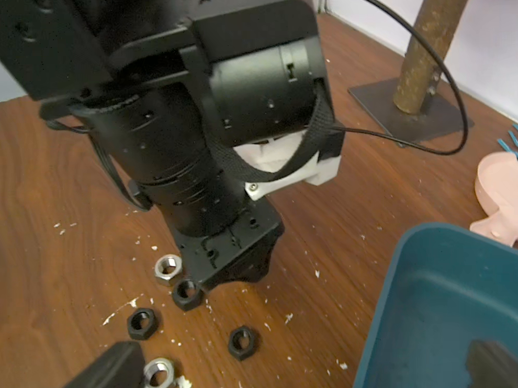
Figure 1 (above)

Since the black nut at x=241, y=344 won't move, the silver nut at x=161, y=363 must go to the right in the image to meet it.
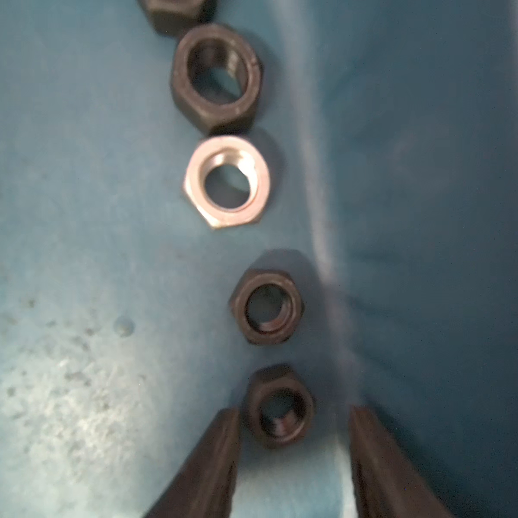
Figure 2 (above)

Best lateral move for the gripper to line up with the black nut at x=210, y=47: left.
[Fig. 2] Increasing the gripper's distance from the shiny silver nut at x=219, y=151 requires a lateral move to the right.
